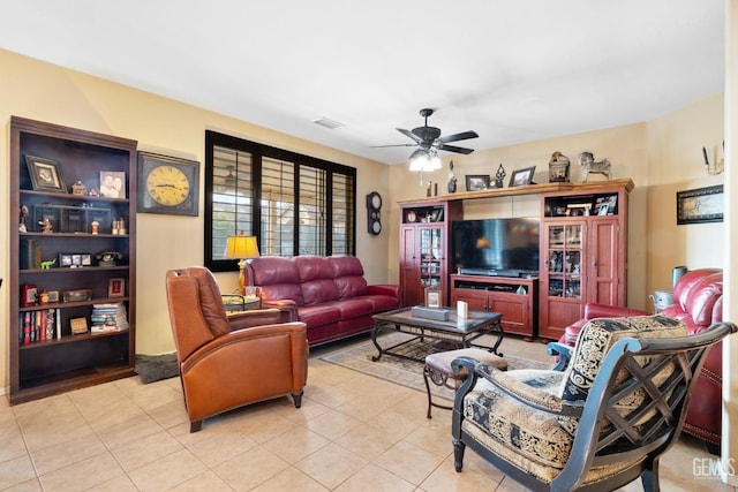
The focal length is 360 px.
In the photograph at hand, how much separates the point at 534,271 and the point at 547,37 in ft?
10.1

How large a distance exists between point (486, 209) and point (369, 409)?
3904 millimetres

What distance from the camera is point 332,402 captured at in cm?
282

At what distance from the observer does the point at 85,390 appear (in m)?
2.99

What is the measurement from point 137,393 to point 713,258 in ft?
18.2

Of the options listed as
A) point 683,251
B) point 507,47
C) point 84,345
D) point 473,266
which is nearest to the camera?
point 507,47

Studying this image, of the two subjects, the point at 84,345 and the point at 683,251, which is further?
the point at 683,251

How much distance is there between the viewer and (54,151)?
125 inches

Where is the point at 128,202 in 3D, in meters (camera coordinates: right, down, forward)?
(-2.24, -0.41, 3.32)

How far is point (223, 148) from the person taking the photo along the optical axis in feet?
14.5

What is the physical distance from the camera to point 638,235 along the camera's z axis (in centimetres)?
443

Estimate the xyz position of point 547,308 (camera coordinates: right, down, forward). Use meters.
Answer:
(2.33, 0.81, 4.66)

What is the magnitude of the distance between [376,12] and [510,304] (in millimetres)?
3911

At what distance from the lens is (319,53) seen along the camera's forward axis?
2.94m

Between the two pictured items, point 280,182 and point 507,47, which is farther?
point 280,182

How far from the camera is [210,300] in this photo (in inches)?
96.2

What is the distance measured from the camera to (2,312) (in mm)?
2938

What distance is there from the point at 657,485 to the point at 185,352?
8.95 ft

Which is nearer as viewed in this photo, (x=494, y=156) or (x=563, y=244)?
(x=563, y=244)

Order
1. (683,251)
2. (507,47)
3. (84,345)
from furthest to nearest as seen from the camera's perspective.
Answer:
(683,251)
(84,345)
(507,47)

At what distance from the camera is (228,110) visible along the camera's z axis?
4.19 m

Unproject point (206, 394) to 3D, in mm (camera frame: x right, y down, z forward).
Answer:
(-1083, 994, 2383)

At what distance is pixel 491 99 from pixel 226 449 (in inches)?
154
